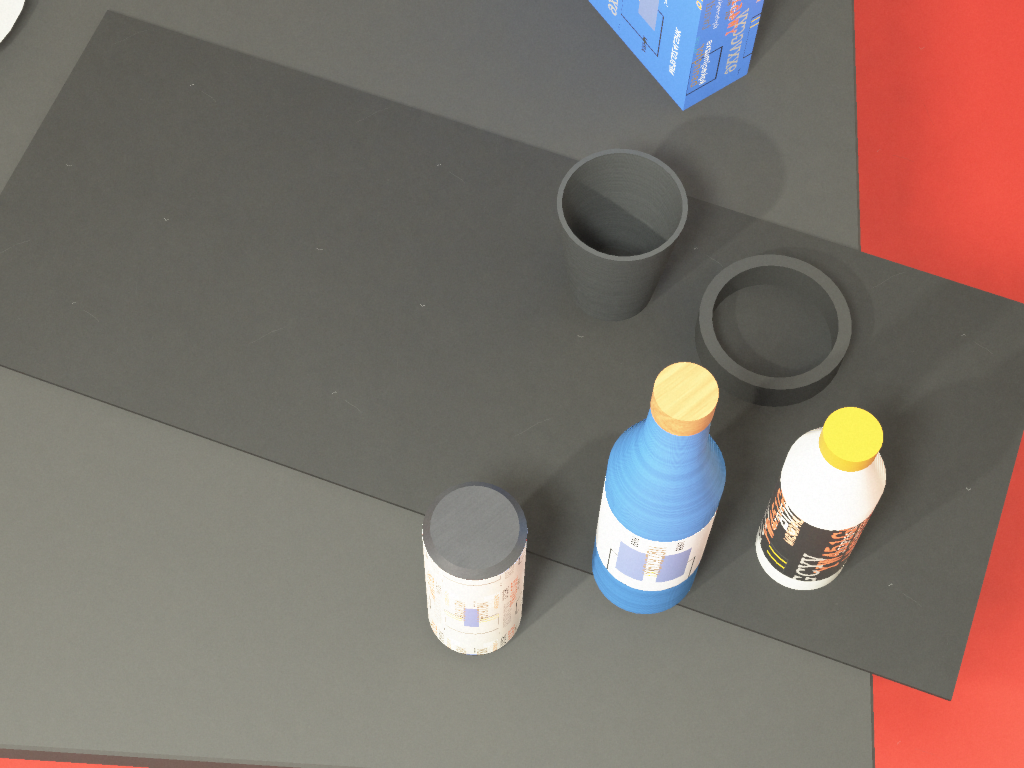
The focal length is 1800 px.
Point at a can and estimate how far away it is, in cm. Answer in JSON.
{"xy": [474, 566], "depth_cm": 89.4}
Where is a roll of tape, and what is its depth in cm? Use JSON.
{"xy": [790, 279], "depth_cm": 110.6}
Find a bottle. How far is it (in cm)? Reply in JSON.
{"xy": [660, 495], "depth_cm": 88.3}
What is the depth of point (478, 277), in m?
1.11
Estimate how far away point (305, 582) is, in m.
1.03
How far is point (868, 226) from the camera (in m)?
1.86
